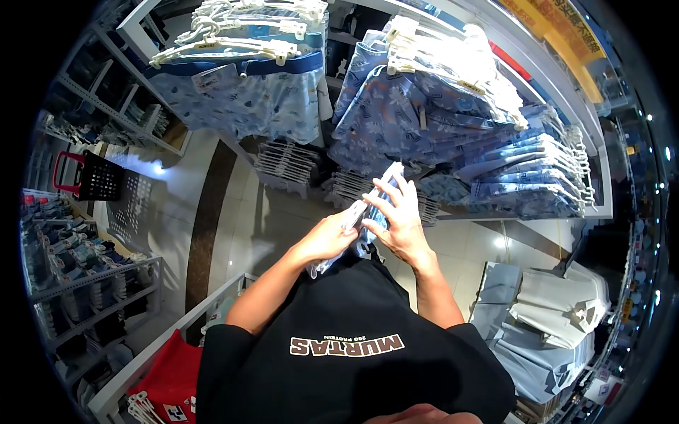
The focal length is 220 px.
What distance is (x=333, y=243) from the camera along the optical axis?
1.208 feet

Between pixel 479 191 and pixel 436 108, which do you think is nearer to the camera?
pixel 436 108

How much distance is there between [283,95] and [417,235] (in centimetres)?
34.8

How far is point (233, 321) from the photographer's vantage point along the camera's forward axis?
349 millimetres

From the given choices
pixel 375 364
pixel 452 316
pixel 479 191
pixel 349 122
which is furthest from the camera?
pixel 479 191

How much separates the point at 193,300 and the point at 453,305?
1816 mm

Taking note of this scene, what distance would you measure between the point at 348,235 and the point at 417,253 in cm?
12.8

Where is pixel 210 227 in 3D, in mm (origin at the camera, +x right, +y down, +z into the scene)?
(-1084, 10, 1390)

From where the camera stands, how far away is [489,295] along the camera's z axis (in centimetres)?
199.7

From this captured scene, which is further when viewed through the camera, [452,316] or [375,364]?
[452,316]

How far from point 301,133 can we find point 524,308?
1.889 metres

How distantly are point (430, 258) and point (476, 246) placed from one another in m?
1.965

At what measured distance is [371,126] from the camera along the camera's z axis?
1.510 feet

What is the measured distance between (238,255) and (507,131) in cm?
169.5

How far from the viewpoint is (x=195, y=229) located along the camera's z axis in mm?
1408

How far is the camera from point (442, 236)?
2016 mm

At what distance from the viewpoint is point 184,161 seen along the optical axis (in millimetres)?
1398

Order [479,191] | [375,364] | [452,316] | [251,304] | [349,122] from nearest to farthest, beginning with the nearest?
[375,364] < [251,304] < [452,316] < [349,122] < [479,191]

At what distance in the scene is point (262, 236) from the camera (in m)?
1.451

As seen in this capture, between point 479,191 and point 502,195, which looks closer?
point 502,195

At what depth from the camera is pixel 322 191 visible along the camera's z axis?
1.382 m

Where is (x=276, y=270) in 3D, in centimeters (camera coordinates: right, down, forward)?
(-13.4, 7.7, 35.6)

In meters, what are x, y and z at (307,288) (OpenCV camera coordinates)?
(-0.087, 0.119, 0.396)
